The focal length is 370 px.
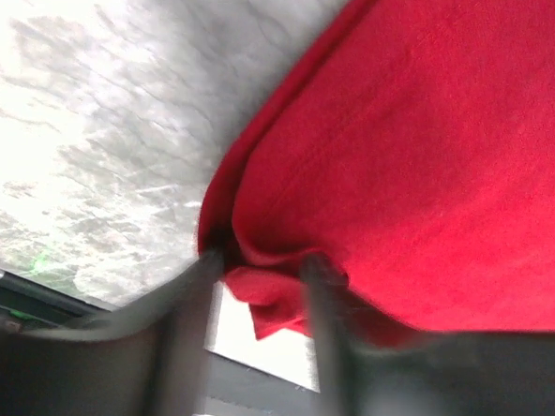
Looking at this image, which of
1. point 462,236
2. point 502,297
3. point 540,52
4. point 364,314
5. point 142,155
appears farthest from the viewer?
point 502,297

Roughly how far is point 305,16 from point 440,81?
1.84 inches

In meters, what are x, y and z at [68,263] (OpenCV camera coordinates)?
(-0.103, 0.028, 0.178)

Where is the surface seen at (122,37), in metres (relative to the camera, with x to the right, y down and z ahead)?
(-0.043, -0.047, 0.100)

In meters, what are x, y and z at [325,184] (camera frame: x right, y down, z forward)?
(0.019, -0.009, 0.142)

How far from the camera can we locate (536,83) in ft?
0.379

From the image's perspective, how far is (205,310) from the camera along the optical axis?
10.7 centimetres

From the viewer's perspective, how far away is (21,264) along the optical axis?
0.177 metres

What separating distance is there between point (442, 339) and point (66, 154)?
5.30 inches

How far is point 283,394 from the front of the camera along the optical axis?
357mm

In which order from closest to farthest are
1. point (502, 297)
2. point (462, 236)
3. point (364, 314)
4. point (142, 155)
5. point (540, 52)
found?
point (364, 314)
point (540, 52)
point (142, 155)
point (462, 236)
point (502, 297)

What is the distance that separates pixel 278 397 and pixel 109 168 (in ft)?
1.029

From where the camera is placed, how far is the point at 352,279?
188 mm

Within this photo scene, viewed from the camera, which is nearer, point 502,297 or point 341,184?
point 341,184

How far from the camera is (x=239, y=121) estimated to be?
123 mm

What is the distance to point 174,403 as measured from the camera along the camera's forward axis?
7.7 centimetres

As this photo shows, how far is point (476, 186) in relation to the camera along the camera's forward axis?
146 mm

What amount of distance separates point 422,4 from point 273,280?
11.8 cm

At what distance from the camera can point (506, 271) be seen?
0.651 feet

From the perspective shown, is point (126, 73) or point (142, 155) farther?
point (142, 155)

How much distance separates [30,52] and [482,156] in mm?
151

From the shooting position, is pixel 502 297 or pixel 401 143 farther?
pixel 502 297

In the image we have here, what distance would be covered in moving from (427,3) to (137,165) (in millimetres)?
105
